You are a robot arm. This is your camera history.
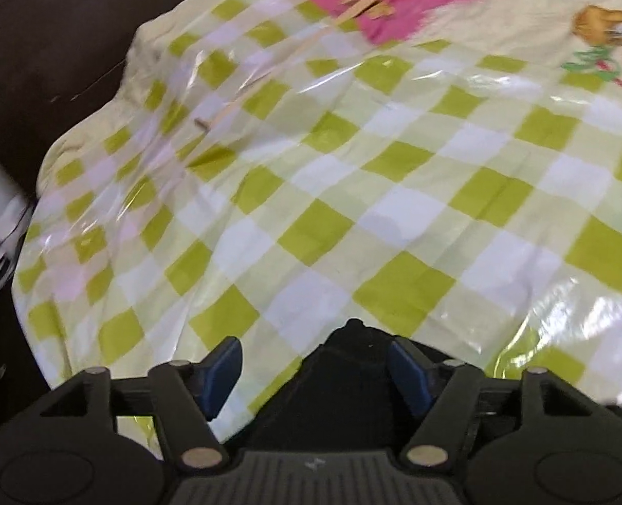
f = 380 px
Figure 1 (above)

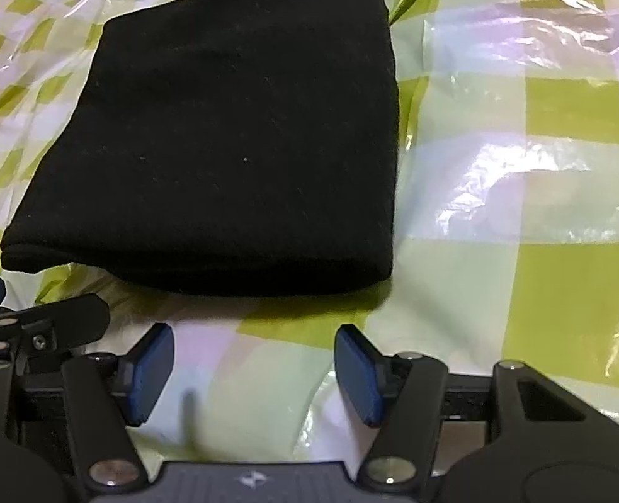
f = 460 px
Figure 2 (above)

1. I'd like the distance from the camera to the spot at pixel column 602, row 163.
Approximately 17.3 centimetres.
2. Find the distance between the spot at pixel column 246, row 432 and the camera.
Approximately 17.0 centimetres.
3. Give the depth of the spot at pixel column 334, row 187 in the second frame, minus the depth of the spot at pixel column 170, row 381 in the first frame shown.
11.5 centimetres.
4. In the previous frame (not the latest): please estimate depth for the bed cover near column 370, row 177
Approximately 37.7 centimetres.
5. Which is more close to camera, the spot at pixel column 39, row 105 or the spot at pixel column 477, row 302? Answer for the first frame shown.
The spot at pixel column 477, row 302.
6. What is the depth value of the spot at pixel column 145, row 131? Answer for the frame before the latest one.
Approximately 63.6 centimetres.
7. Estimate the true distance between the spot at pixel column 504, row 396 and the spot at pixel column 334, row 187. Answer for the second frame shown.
Approximately 13.1 centimetres.
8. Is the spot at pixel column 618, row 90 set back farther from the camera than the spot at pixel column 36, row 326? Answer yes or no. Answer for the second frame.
Yes.
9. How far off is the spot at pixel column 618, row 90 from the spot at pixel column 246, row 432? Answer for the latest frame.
Approximately 22.5 centimetres.
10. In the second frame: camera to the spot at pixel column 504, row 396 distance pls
Approximately 8.1 centimetres.
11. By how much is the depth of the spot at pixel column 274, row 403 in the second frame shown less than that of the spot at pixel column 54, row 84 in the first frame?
52.1 centimetres.
